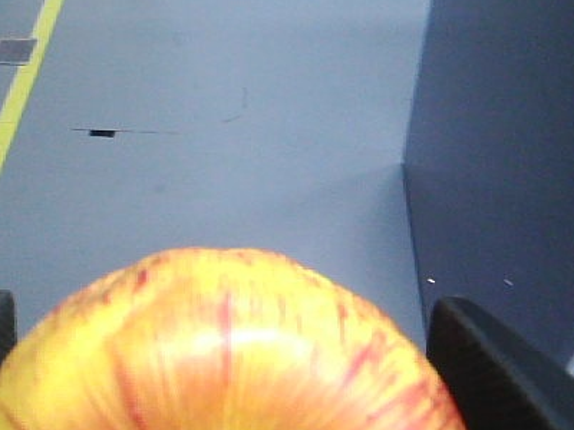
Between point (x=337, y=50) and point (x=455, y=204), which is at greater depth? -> point (x=337, y=50)
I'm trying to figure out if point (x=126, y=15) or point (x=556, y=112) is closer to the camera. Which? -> point (x=556, y=112)
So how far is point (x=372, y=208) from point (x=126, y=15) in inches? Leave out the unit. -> 39
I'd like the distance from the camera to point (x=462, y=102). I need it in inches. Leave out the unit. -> 43
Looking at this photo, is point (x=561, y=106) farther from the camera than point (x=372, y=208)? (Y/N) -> N.
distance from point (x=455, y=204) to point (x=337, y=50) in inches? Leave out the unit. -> 34
